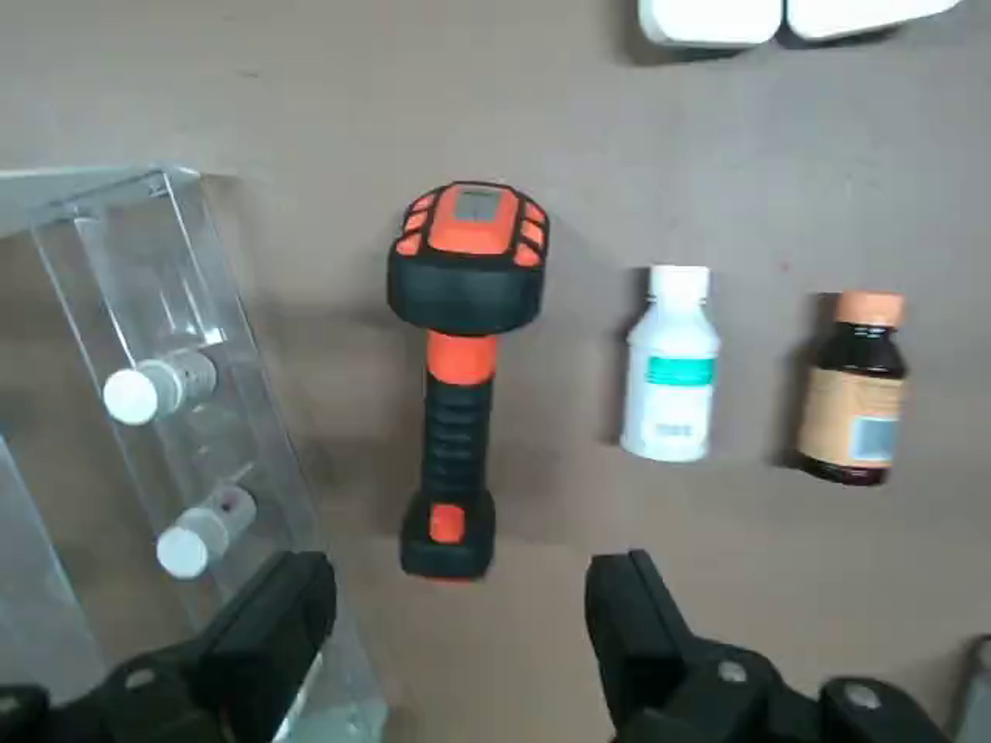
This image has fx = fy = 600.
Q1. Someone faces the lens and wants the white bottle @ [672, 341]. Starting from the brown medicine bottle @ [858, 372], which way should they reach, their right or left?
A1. Right

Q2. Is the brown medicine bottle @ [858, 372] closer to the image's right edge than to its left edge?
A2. Yes

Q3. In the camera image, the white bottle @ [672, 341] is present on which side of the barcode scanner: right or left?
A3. Right

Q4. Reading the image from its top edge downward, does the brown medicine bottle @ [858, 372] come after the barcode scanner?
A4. Yes

